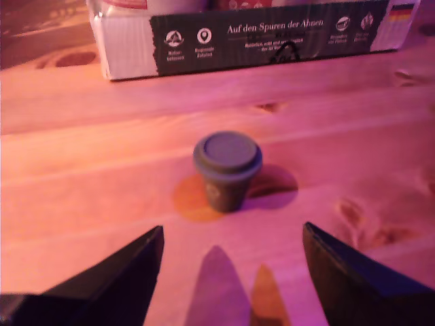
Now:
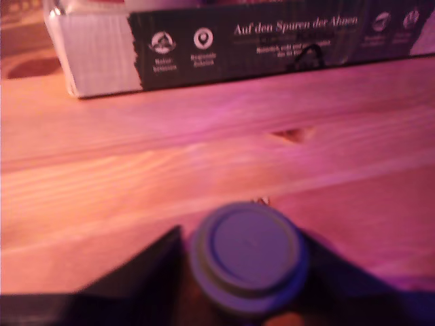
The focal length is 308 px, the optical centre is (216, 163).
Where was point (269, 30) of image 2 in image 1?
[254, 30]
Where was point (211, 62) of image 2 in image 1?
[210, 54]
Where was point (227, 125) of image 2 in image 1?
[221, 100]
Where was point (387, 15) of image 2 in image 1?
[347, 18]
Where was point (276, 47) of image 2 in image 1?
[260, 43]
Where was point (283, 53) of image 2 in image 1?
[265, 48]
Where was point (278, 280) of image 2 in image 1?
[242, 163]
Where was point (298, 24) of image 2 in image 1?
[276, 25]
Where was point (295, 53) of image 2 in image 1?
[275, 48]
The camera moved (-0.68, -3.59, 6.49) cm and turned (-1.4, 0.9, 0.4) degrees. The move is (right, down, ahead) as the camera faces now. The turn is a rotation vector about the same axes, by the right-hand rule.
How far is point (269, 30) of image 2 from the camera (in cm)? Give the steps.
Match in image 1: (254, 30)
Lens distortion: small
Corrected for the turn = (254, 30) rotated by (1.4, -0.9, -0.4) degrees = (249, 21)
Shift in x = 249 - 269 = -20 px
Pixels from centre = 249 - 216 = 33 px
Depth = (focal length * move right - pixels from centre * move ahead) / shift = (308 * (-0.68) - 33 * 6.49) / (-20) = (-209.44 - 214.17) / (-20) = -423.61 / (-20) = 21.2 cm
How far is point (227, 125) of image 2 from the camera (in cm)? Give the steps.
Match in image 1: (221, 100)
Lens distortion: small
Corrected for the turn = (221, 100) rotated by (1.4, -0.9, -0.4) degrees = (216, 92)
Shift in y = 92 - 125 = -33 px
Pixels from centre = 92 - 163 = -71 px
Depth = (focal length * move down - pixels from centre * move ahead) / shift = (308 * (-3.59) - (-71) * 6.49) / (-33) = (-1105.72 - (-460.79)) / (-33) = -644.93 / (-33) = 19.5 cm
